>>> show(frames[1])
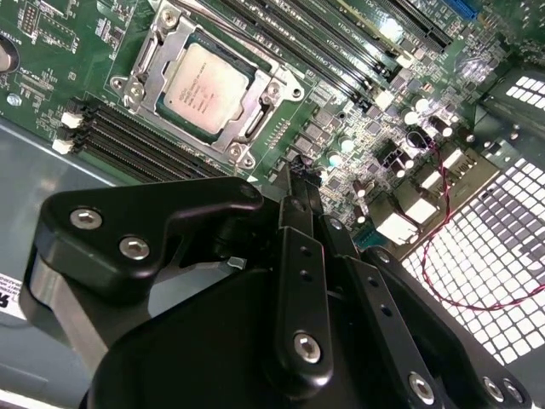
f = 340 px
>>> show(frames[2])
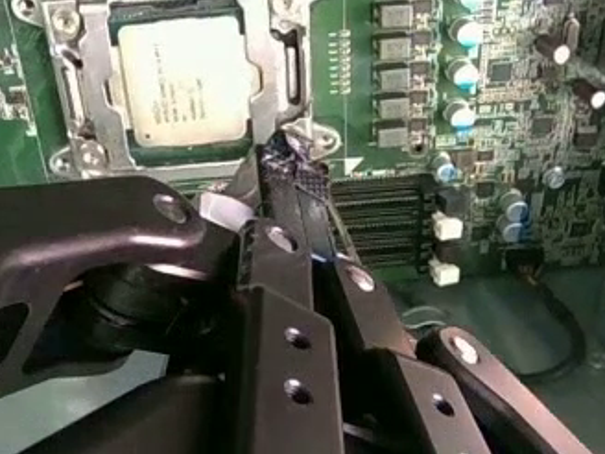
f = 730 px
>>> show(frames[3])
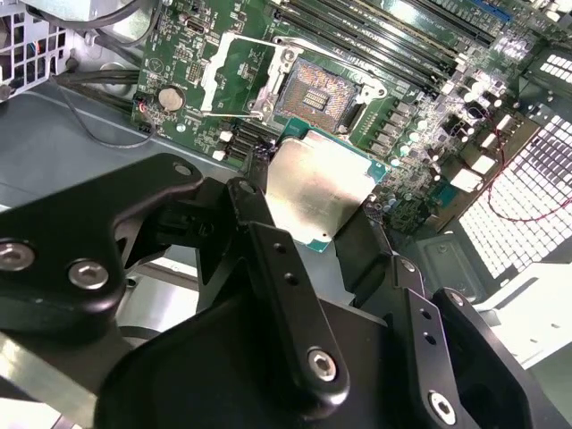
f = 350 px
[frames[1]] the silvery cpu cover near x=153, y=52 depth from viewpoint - 19 cm
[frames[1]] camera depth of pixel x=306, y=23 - 18 cm
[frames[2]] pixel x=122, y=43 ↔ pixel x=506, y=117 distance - 13 cm
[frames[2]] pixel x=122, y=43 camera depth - 23 cm
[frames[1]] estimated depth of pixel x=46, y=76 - 20 cm
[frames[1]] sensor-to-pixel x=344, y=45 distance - 19 cm
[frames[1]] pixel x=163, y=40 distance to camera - 19 cm
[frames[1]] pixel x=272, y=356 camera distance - 6 cm
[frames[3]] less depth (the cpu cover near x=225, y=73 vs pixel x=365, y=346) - pixel x=365, y=346
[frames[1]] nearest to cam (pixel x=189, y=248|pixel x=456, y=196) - pixel x=189, y=248
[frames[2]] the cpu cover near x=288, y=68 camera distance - 24 cm
